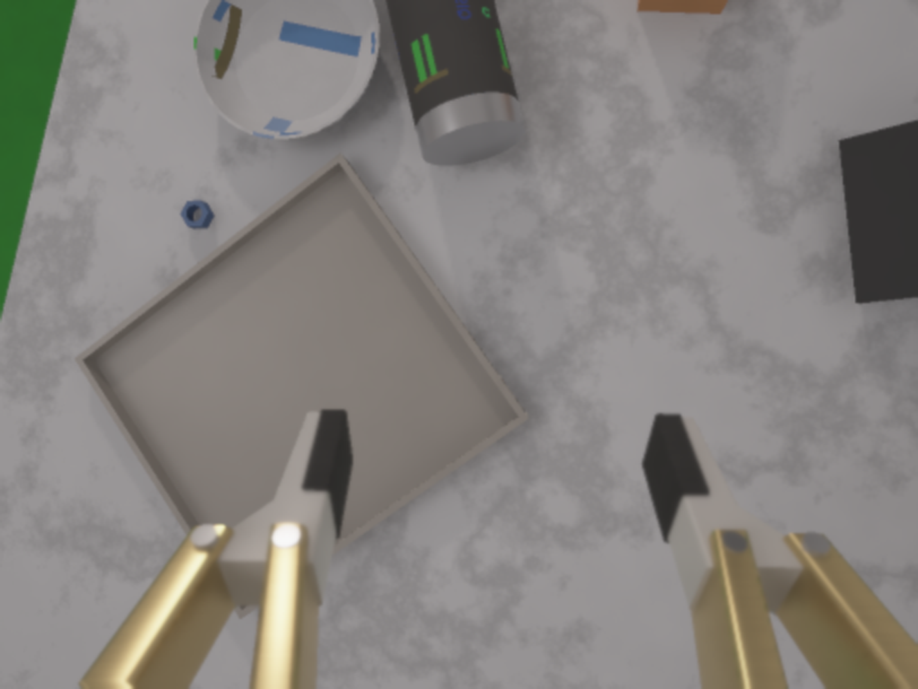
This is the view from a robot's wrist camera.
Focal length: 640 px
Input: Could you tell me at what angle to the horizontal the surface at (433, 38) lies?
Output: 14 degrees
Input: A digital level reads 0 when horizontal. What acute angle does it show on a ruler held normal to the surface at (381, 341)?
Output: 90 degrees
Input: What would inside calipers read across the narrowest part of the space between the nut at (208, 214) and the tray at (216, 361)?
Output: 2.0 cm
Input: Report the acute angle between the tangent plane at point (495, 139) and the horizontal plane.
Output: 90 degrees
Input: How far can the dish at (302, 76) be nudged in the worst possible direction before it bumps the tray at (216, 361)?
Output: 1.6 cm
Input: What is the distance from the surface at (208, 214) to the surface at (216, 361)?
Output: 9.1 cm
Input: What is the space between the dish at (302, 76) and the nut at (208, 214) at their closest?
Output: 5.0 cm
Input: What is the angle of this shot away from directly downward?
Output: 8 degrees
